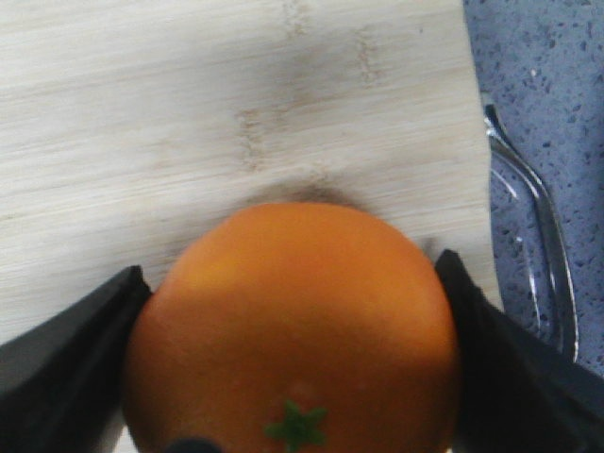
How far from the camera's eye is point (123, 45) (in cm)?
14.0

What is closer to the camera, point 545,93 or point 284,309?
point 284,309

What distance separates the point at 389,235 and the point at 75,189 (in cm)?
9.5

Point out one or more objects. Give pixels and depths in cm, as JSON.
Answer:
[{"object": "orange", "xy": [292, 321], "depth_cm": 8.4}]

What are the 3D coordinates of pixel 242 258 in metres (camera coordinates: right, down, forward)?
(-0.012, 0.010, 0.092)

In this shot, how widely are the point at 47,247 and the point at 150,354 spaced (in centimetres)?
7.0

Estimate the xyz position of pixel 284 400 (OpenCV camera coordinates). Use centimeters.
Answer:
(-0.3, 3.3, 7.9)

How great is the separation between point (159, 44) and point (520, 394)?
0.129m

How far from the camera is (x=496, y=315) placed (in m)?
0.089

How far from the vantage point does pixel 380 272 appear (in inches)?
3.62

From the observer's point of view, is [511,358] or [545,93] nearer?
[511,358]

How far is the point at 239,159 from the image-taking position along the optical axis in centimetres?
13.9

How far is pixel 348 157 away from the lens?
14.0 cm

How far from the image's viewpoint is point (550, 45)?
15.7 centimetres

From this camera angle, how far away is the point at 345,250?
0.307 ft

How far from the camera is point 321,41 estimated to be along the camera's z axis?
0.462ft

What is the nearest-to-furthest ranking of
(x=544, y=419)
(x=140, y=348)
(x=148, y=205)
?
(x=544, y=419) < (x=140, y=348) < (x=148, y=205)
